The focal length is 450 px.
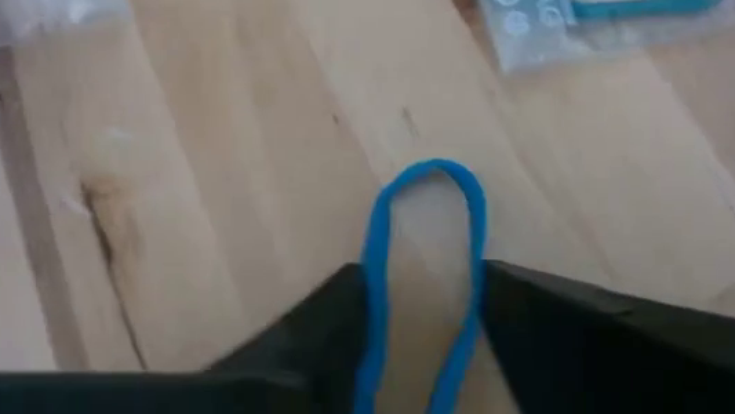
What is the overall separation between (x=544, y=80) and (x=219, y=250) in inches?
3.31

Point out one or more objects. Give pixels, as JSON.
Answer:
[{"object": "blue rubber band", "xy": [421, 275]}]

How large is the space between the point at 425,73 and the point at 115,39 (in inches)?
2.91

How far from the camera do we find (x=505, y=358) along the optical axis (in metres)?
0.08

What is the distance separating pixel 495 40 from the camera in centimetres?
10.7

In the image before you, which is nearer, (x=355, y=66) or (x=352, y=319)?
(x=352, y=319)

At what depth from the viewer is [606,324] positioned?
2.42 inches

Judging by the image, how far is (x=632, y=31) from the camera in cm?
10.8

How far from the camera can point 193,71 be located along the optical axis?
0.343ft

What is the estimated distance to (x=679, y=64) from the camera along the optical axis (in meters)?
0.11

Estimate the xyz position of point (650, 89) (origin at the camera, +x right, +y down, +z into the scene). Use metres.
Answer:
(0.068, -0.029, 0.105)

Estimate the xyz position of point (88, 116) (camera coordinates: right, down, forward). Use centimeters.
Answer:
(-6.3, -2.0, 10.2)

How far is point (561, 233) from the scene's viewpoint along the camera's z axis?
0.321ft

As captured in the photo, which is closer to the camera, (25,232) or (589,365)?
(589,365)

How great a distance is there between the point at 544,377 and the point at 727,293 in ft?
0.20

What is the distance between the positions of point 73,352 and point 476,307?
0.272ft

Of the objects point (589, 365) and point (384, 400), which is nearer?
point (589, 365)

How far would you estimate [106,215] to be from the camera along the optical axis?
9.7cm
